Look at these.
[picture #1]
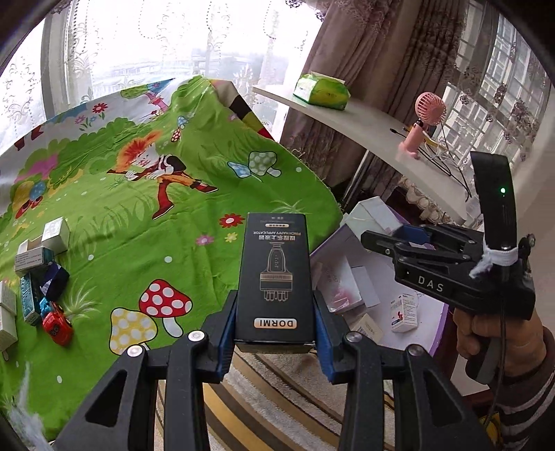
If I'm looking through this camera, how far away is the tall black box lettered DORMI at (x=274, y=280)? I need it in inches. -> Roughly 4.2 inches.
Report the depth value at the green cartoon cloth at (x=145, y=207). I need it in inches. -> Approximately 11.2 inches.
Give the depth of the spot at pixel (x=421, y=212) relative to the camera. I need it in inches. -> It's 53.8 inches away.
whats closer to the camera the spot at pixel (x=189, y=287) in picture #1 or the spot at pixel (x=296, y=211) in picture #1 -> Going with the spot at pixel (x=189, y=287) in picture #1.
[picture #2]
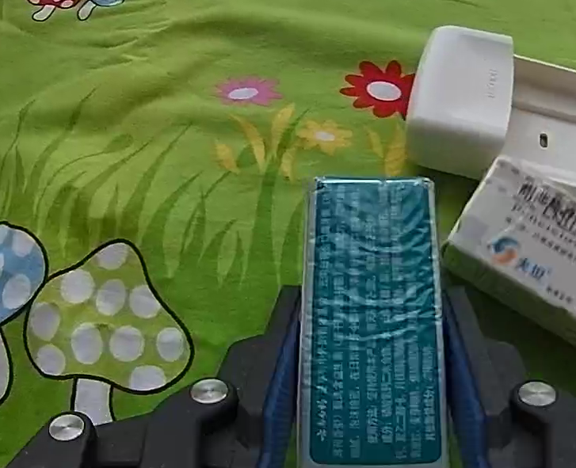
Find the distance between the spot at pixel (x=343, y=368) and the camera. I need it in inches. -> About 3.9 inches.
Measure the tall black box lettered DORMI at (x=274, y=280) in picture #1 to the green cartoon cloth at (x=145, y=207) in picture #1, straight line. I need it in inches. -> approx 10.8 inches
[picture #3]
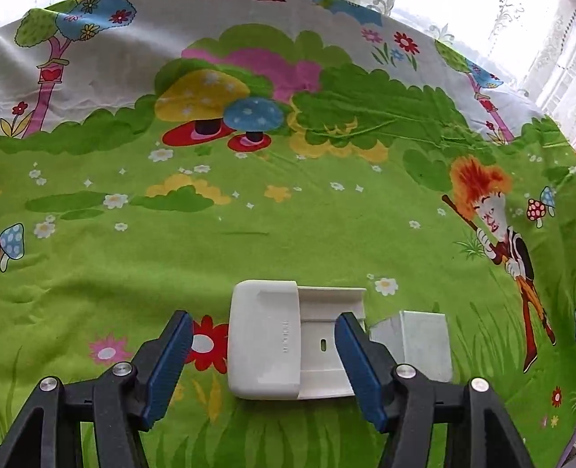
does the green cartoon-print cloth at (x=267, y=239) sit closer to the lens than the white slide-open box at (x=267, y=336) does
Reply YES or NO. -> NO.
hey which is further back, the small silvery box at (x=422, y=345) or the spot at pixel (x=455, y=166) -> I think the spot at pixel (x=455, y=166).
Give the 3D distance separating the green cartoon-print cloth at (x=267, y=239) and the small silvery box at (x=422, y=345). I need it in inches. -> About 4.7 inches.
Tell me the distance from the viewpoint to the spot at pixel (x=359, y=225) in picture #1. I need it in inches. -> Maybe 8.1 inches.
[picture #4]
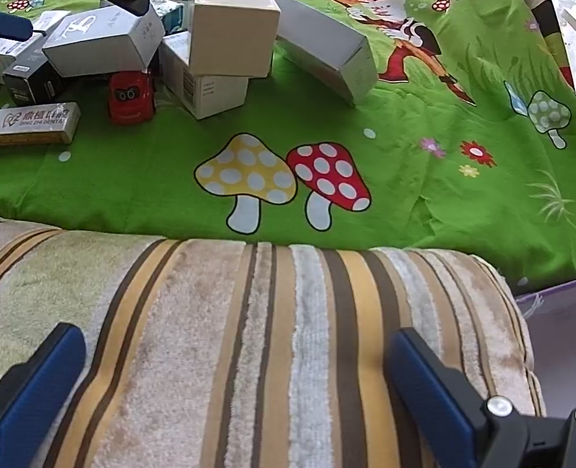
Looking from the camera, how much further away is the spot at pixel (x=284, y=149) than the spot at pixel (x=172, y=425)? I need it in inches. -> The spot at pixel (x=284, y=149) is 6.2 inches farther back.
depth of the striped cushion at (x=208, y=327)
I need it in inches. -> 4.4 inches, roughly.
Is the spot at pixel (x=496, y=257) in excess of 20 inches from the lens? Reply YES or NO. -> NO.
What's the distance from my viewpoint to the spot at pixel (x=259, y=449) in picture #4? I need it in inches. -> Its depth is about 3.3 inches.
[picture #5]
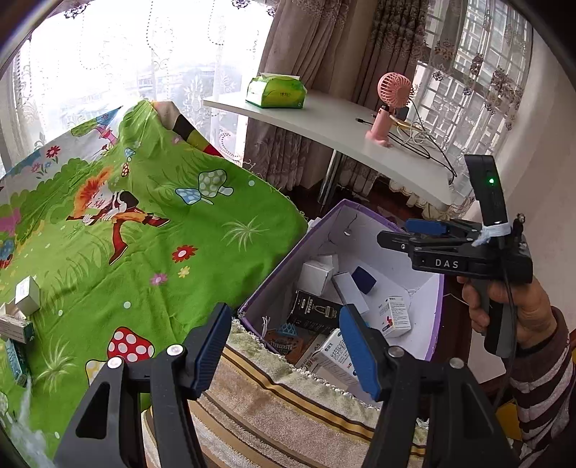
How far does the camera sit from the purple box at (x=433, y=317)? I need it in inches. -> 11.0 inches.
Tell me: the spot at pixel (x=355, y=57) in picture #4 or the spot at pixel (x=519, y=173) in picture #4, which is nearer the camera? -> The spot at pixel (x=355, y=57) in picture #4 is nearer.
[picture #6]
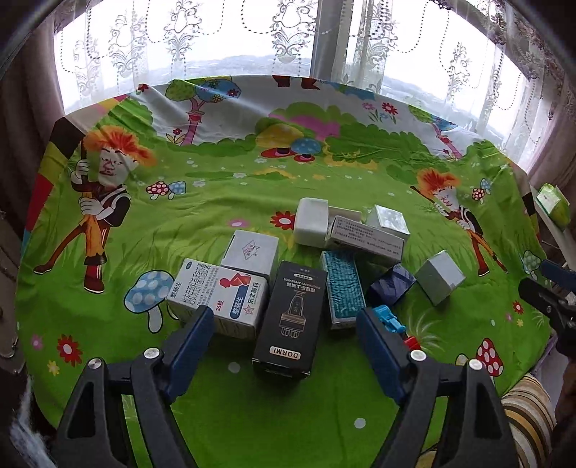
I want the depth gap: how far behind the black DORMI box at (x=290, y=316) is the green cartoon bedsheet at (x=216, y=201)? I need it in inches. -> That's about 5.1 inches.
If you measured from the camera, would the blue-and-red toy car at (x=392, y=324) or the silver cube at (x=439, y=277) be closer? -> The blue-and-red toy car sits closer.
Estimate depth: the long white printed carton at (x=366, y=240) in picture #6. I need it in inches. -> It's about 7.5 inches away.
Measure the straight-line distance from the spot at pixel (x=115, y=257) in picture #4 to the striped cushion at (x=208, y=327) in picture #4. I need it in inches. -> Close to 2.1 inches.
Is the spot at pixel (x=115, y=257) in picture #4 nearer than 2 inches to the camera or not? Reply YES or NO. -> NO.
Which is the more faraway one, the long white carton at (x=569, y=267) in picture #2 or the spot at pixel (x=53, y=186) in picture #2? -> The spot at pixel (x=53, y=186) in picture #2.
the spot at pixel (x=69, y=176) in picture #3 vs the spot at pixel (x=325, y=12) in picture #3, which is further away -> The spot at pixel (x=325, y=12) in picture #3 is more distant.
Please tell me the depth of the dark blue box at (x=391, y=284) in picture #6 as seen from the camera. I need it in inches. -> Approximately 7.4 inches.
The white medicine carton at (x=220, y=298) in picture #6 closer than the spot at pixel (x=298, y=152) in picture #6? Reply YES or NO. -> YES.
